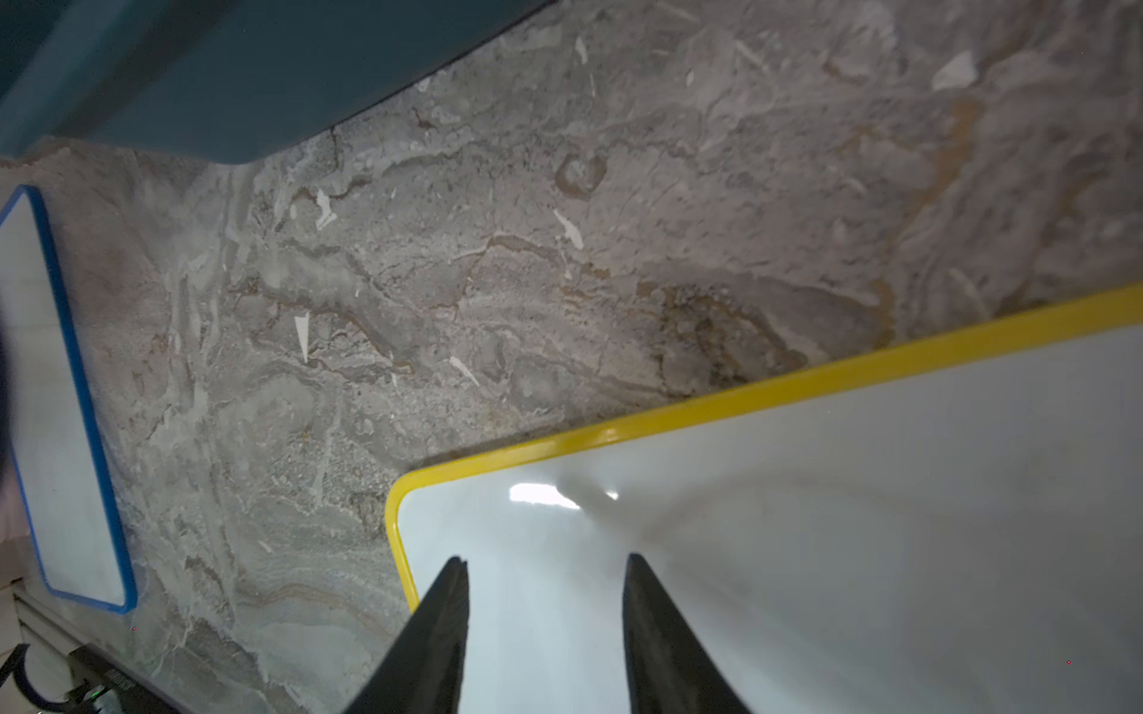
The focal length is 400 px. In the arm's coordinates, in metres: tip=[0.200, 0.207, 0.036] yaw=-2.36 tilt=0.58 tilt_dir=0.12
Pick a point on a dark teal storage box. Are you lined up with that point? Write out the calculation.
Dark teal storage box: pixel (216, 80)
Where the gripper would land: (591, 525)
Offset right in the picture ≈ -0.083 m
Offset up in the picture ≈ 0.112 m
Picture right, in the arm's axes = (cos(yaw), sin(yaw)) = (cos(-2.36), sin(-2.36)) = (-0.710, -0.704)
Picture up, in the arm's axes = (-sin(yaw), cos(yaw)) = (0.704, -0.710)
Move = offset right × picture right + offset up × picture up = -0.083 × (-0.710, -0.704) + 0.112 × (0.704, -0.710) = (0.138, -0.021) m
Goal = tip + move = (0.200, 0.207) + (0.138, -0.021) = (0.338, 0.186) m
Distance to move = √(0.138² + (-0.021)²) = 0.140 m
Lined up (within 0.02 m)? 0.140 ≥ 0.02, so no
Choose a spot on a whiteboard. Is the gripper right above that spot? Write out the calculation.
Whiteboard: pixel (890, 539)
Where the gripper would land: (591, 525)
Offset right in the picture ≈ 0.069 m
Offset up in the picture ≈ 0.014 m (as if seen from straight overhead; perspective puts the point's pixel below the landing spot)
Picture right, in the arm's axes = (cos(yaw), sin(yaw)) = (cos(-2.36), sin(-2.36)) = (-0.710, -0.704)
Picture up, in the arm's axes = (-sin(yaw), cos(yaw)) = (0.704, -0.710)
Move = offset right × picture right + offset up × picture up = 0.069 × (-0.710, -0.704) + 0.014 × (0.704, -0.710) = (-0.039, -0.059) m
Goal = tip + move = (0.200, 0.207) + (-0.039, -0.059) = (0.161, 0.148) m
Distance to move = √((-0.039)² + (-0.059)²) = 0.071 m
Lined up (within 0.02 m)? 0.071 ≥ 0.02, so no
